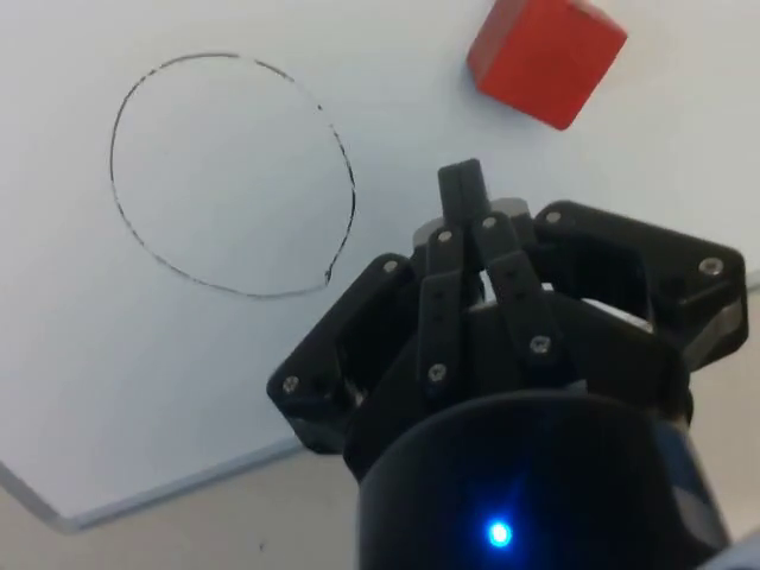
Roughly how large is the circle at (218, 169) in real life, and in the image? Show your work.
Physical size ≈ 13.6 cm
Opposite edges: (111, 143), (356, 204)
Size in pixels = √((356 − 111)² + (204 − 143)²) = 252 px
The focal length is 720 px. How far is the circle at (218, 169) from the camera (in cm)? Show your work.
Distance from the camera = focal length × physical size ÷ size in pixels = 720 × 13.6 ÷ 252 = 38.9 cm
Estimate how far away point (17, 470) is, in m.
0.549
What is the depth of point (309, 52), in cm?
36.6
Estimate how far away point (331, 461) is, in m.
0.545
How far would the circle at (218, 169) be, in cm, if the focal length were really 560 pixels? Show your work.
Distance from the camera = focal length × physical size ÷ size in pixels = 560 × 13.6 ÷ 252 = 30.2 cm
